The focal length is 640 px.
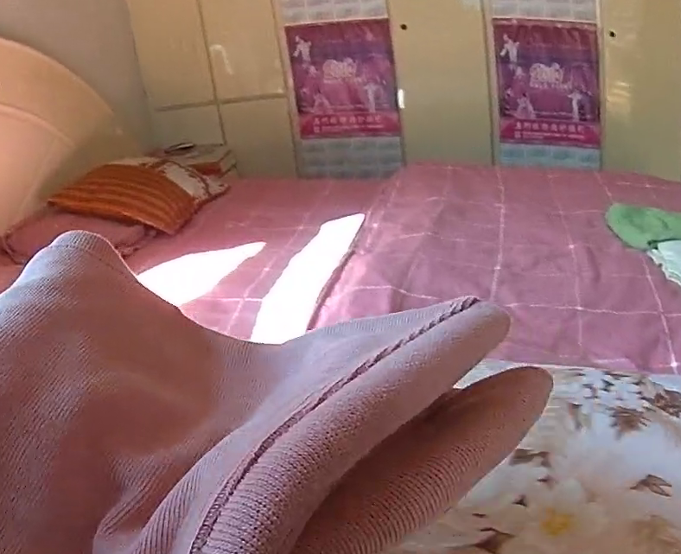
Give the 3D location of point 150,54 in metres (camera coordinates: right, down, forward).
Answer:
(-0.701, -0.909, 2.394)

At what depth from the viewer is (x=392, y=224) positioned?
1.439 meters

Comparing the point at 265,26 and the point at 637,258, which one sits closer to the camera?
the point at 637,258

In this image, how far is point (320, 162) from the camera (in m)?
2.481

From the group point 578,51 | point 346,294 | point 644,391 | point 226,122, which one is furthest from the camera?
point 226,122

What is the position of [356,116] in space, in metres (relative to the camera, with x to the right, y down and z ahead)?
(0.073, -0.606, 2.387)

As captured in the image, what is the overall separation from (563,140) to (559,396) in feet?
6.964

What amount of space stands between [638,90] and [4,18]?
210.7 cm

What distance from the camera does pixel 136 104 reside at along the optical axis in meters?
2.411

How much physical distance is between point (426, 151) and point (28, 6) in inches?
57.55

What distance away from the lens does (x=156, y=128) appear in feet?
8.292

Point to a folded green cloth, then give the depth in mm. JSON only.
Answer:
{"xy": [665, 227], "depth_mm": 1304}

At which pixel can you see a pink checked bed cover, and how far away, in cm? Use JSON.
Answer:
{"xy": [526, 236], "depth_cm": 131.6}

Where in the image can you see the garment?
(68, 417)

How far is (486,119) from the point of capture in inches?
90.84

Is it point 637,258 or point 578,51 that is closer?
point 637,258

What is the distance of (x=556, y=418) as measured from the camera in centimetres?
34.6

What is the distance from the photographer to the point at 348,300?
1.058 m

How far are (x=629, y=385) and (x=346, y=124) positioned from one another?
7.008ft

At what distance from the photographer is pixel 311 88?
2374mm

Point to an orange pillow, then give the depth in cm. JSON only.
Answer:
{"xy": [137, 193], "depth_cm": 171.0}
